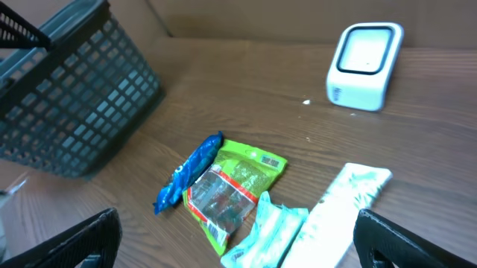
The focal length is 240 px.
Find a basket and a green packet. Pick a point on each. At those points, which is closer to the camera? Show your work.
Basket: at (80, 90), depth: about 52.3 cm
Green packet: at (220, 198), depth: about 39.5 cm
Depths: 39.5 < 52.3
Answer: green packet
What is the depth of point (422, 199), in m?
0.31
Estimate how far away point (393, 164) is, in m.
0.35
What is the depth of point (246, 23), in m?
0.66
